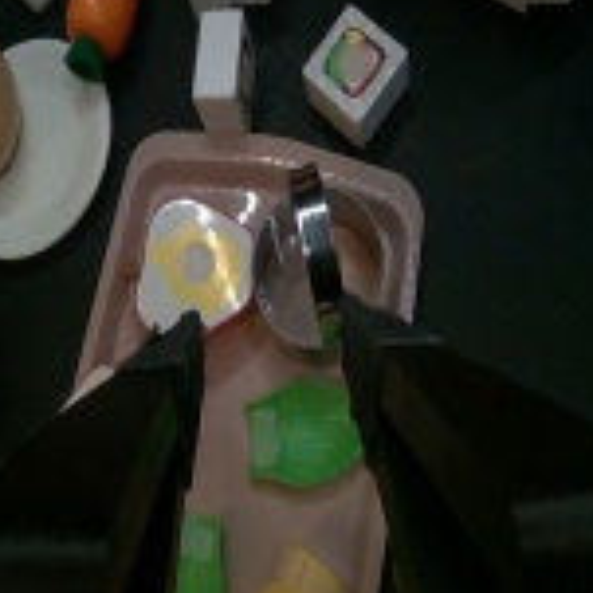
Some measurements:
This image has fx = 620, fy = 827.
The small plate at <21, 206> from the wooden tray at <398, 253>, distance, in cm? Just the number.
18.5
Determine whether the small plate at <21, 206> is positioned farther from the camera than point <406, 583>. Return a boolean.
true
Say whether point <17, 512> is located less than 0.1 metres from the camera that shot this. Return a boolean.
true
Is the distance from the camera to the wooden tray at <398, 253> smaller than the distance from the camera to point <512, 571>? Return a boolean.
false
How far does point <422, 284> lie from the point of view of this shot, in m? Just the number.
0.272
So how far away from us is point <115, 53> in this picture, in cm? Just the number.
29.6
